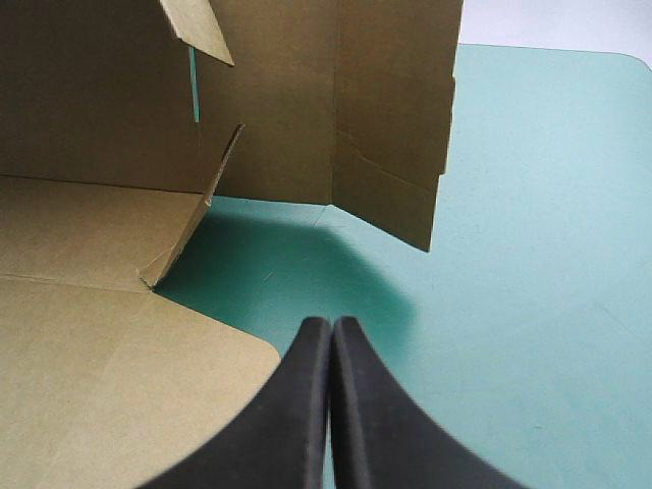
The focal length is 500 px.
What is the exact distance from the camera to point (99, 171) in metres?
0.37

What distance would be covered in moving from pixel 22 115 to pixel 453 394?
33.3 cm

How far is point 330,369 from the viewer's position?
0.10 meters

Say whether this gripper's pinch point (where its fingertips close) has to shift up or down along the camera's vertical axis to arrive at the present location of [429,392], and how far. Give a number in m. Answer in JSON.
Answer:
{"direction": "down", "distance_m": 0.054}

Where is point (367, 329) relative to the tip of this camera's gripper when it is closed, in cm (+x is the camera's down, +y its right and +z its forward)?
(2.8, 2.2, 15.8)

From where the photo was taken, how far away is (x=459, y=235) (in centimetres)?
34.4

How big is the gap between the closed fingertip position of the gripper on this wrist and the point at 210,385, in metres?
0.15

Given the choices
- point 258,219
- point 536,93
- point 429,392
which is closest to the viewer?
point 429,392

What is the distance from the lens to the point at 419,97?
0.26 metres

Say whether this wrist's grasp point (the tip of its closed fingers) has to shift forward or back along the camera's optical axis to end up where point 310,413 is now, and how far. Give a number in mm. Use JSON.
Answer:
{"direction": "back", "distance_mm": 44}

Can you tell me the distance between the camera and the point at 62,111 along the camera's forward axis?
1.141 ft

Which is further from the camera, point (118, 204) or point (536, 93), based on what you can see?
point (536, 93)

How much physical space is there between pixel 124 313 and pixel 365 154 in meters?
0.17

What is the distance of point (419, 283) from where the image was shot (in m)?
0.31

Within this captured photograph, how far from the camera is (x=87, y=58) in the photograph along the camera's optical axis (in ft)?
1.06

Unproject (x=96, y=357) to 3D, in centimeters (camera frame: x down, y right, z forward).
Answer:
(7.0, -11.8, 26.2)

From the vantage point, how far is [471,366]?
265 millimetres

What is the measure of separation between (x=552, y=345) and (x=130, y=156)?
299mm

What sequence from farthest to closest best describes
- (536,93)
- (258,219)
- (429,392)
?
1. (536,93)
2. (258,219)
3. (429,392)

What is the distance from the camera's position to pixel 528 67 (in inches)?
22.07

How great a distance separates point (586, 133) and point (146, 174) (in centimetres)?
37.6

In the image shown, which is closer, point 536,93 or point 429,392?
point 429,392

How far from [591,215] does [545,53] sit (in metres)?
0.31

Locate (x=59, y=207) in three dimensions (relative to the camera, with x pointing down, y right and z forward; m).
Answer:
(-0.009, -0.185, 0.355)

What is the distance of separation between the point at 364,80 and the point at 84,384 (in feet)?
0.70

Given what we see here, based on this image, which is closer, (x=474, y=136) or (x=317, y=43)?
(x=317, y=43)

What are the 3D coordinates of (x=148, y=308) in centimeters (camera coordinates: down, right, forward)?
(5.0, -10.0, 28.7)
